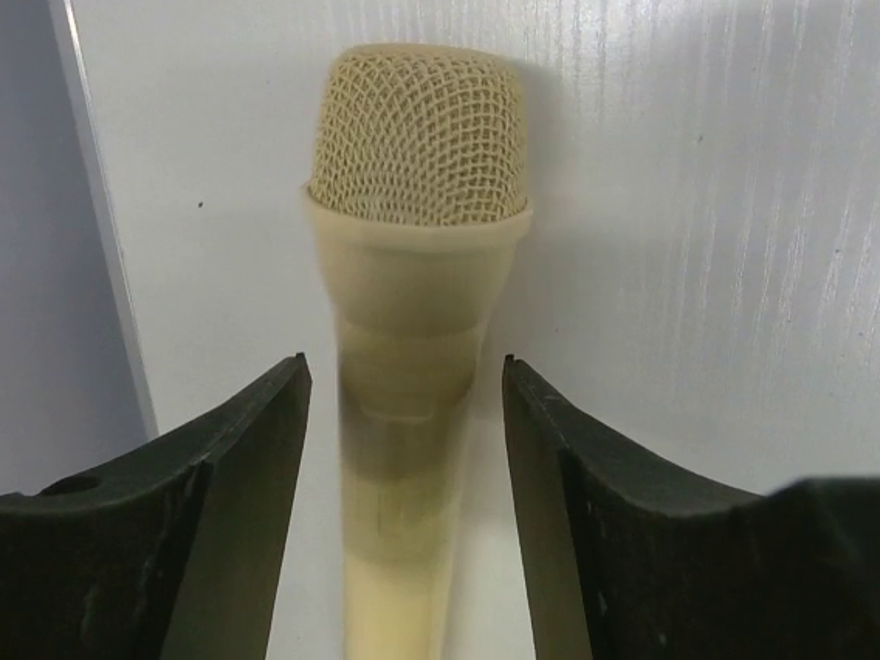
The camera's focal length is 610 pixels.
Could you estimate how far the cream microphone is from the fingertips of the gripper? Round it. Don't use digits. two inches
